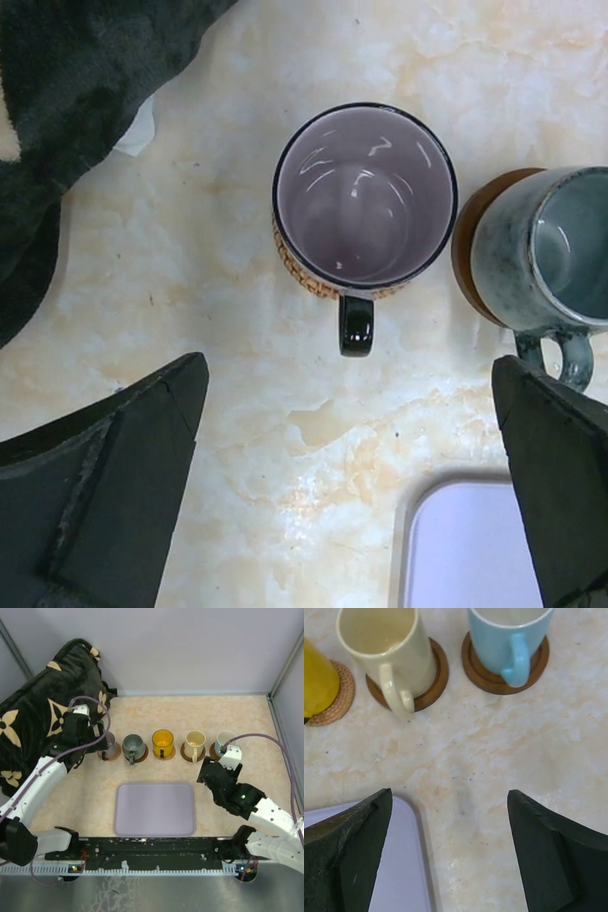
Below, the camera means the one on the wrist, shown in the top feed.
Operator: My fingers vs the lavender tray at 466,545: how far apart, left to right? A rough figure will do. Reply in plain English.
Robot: Centering the tool tip on the lavender tray at 466,545 calls for a sideways translation of 0.08 m right.
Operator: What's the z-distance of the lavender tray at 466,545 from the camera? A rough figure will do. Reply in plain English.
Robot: The camera's distance to the lavender tray at 466,545 comes out to 0.33 m.
